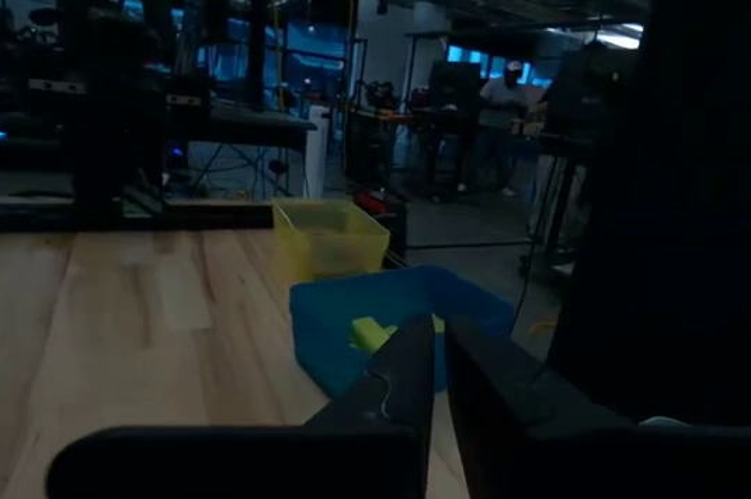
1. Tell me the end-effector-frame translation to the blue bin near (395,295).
10 mm left, 155 mm down, 345 mm forward
